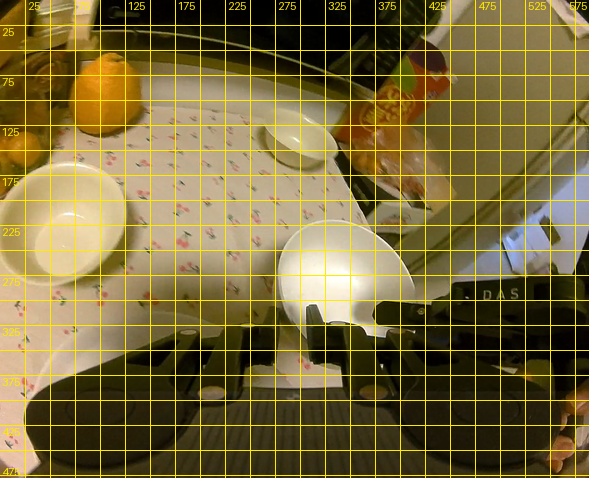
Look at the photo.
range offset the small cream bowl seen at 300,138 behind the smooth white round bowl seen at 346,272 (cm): 17
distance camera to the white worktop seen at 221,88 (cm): 34
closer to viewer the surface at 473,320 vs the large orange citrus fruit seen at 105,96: surface at 473,320
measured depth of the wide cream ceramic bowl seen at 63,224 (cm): 17
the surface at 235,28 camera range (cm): 23
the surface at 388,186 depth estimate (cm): 63
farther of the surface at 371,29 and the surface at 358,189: surface at 358,189
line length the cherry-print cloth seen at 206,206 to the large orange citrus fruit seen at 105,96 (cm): 17
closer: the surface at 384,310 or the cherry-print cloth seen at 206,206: surface at 384,310
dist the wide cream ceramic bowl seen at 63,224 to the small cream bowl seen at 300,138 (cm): 33
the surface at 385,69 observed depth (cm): 34
